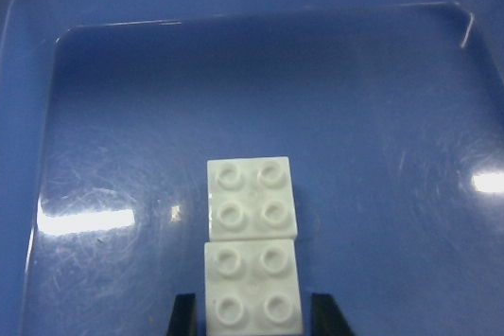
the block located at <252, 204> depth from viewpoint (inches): 6.4
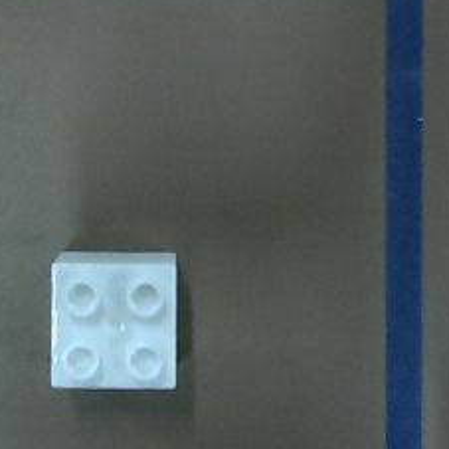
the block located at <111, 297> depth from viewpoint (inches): 9.4
